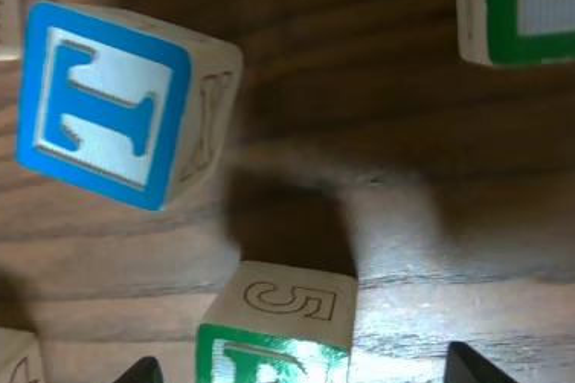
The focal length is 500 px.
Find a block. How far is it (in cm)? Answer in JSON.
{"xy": [130, 78], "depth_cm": 8.3}
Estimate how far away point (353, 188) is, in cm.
11.3
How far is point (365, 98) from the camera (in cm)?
10.7
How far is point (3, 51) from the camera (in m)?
0.110
